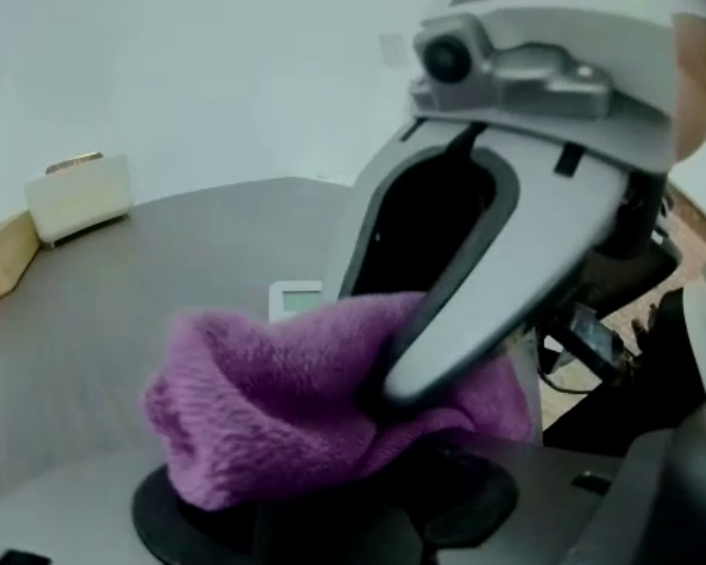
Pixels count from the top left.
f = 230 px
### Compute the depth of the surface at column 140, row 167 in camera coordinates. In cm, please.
39.1 cm

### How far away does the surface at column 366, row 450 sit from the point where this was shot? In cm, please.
5.8 cm

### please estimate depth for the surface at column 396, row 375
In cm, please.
7.6 cm

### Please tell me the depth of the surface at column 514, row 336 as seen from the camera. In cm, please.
6.6 cm

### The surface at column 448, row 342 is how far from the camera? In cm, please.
6.9 cm

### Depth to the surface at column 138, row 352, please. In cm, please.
10.9 cm

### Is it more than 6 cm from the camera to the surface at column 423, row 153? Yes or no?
yes

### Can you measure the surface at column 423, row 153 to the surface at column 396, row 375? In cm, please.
10.3 cm

